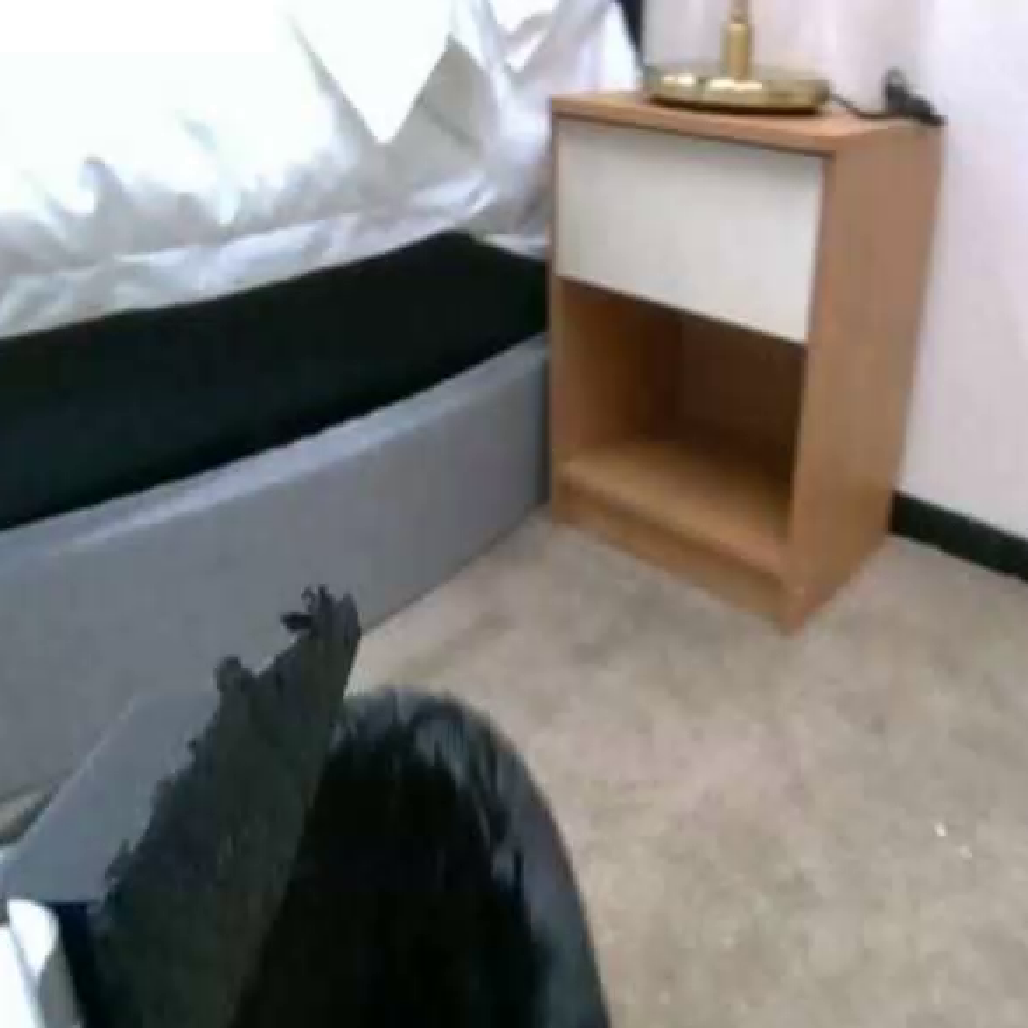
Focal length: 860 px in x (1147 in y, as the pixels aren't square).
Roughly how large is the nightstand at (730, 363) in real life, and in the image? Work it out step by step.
Real size ≈ 49.5 cm
Edge pixels: (550, 347), (909, 380)
Apparent size = √((909 − 550)² + (380 − 347)²) = 361 px
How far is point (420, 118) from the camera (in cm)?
90.8
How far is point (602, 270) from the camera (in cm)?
109.5
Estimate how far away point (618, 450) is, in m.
1.310
